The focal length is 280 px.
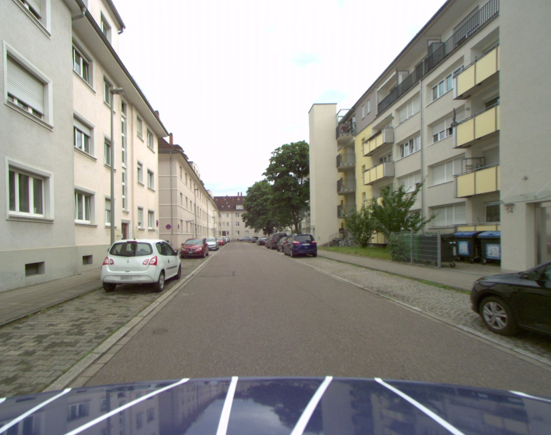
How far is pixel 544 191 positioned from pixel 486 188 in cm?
655

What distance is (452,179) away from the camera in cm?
1907

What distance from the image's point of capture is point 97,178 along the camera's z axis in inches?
475

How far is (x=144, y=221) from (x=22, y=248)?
38.0 ft

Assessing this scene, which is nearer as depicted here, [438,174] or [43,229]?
[43,229]

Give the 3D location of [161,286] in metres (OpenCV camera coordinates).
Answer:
(-3.23, 1.94, 7.31)

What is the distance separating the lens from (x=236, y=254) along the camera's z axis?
23.4 metres

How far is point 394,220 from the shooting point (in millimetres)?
18066

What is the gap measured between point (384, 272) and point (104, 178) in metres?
13.4

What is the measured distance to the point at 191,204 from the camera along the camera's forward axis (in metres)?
35.9

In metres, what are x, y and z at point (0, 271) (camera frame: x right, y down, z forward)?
(-7.00, 1.36, 6.05)

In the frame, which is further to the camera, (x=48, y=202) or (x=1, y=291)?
(x=48, y=202)

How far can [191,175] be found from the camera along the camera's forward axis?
3644cm

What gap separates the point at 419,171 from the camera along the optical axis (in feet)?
72.4

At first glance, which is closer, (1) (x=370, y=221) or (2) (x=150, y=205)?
(2) (x=150, y=205)

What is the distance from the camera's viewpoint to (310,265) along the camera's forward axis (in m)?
15.0

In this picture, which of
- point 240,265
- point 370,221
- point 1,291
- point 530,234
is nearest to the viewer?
point 1,291

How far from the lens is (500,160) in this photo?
10660 mm

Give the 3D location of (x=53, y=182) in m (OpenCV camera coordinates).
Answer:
(-7.47, -1.19, 8.44)

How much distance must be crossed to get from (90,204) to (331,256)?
1463 cm

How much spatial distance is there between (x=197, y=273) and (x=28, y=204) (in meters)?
6.70

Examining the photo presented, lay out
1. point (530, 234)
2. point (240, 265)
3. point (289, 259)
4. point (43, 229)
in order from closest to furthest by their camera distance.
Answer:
point (43, 229), point (530, 234), point (240, 265), point (289, 259)

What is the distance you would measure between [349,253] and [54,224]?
17933 millimetres
